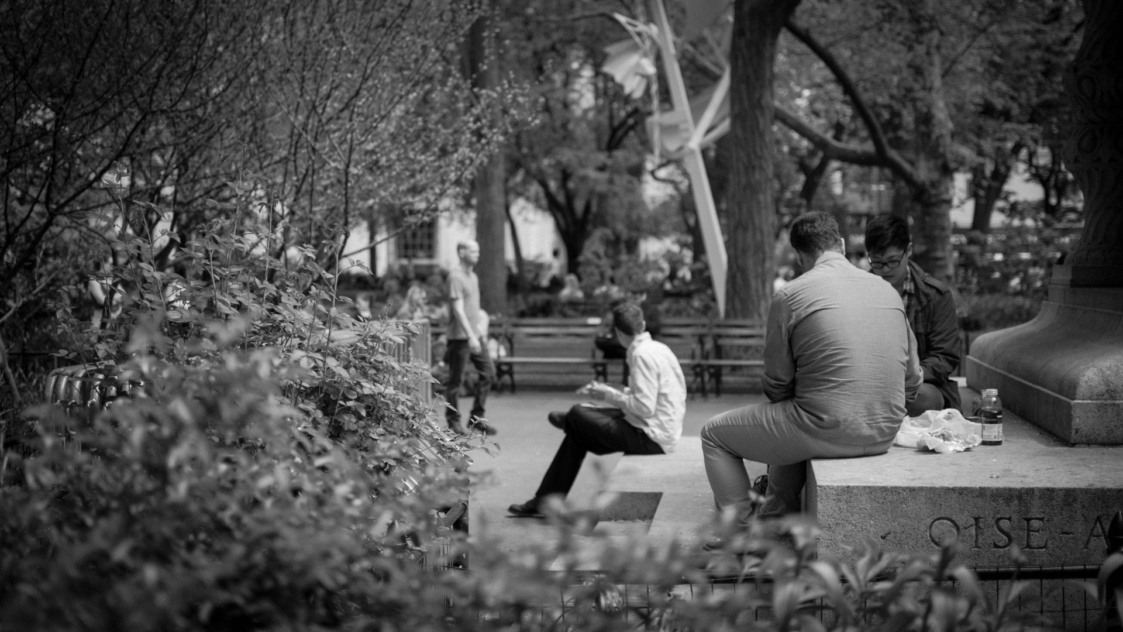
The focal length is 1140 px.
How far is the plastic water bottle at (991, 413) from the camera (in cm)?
598.0
